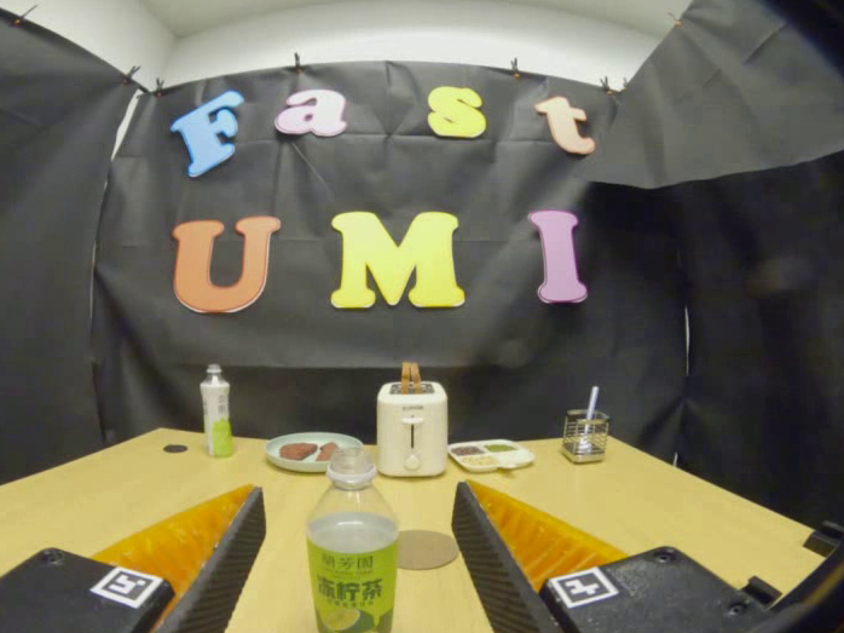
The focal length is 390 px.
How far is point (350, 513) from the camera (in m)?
0.200
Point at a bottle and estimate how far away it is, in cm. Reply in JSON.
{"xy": [351, 551], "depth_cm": 18.9}
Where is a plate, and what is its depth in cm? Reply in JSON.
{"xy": [311, 450], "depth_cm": 74.5}
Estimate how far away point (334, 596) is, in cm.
18.8
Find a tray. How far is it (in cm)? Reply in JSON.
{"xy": [492, 453], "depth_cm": 70.2}
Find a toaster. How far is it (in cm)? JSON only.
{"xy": [411, 427], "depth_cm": 63.0}
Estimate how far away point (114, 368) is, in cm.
92.9
